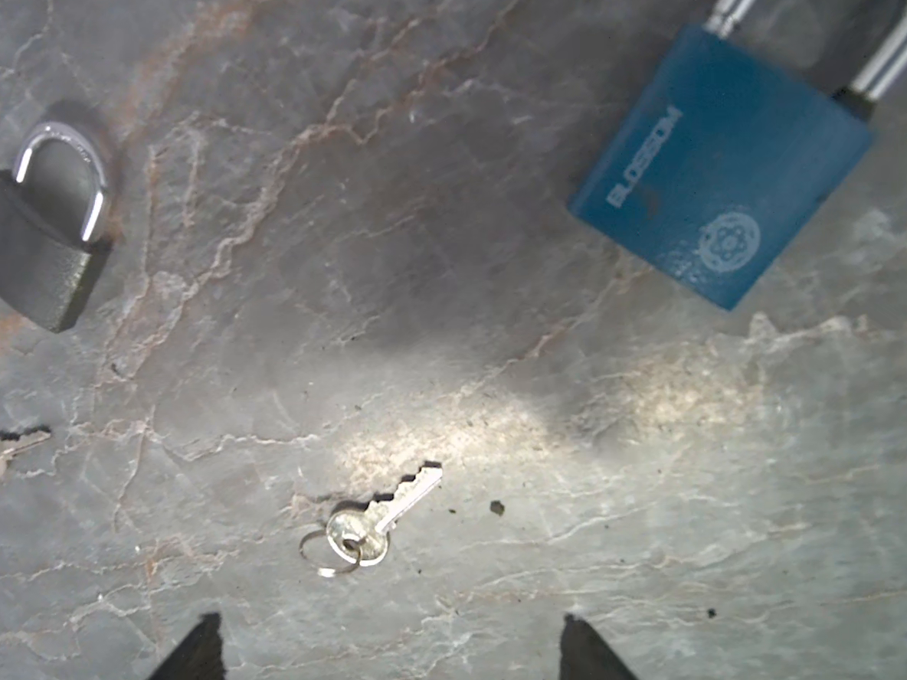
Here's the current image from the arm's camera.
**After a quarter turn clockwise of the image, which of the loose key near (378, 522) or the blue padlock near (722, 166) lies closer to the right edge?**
the blue padlock

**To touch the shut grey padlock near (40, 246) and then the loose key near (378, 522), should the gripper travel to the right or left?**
right

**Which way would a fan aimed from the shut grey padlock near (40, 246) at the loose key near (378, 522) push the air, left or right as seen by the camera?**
right

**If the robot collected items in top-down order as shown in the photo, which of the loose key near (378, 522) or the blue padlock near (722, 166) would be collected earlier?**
the blue padlock

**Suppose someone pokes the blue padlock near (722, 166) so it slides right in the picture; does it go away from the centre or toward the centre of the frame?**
away from the centre

